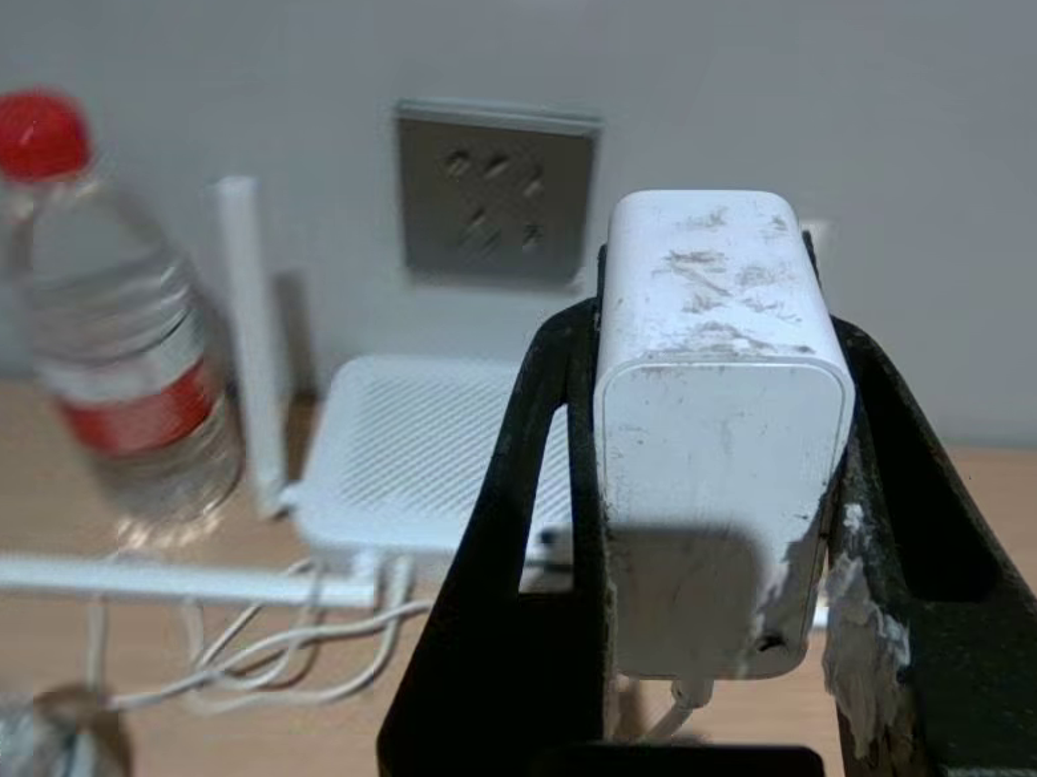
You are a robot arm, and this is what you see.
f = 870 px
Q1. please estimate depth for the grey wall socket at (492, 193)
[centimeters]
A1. 40.4 cm.

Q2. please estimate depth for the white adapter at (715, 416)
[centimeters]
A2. 9.6 cm.

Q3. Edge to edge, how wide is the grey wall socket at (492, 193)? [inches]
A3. 3.5 in.

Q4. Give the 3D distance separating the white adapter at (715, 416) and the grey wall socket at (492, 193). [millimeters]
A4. 329 mm.

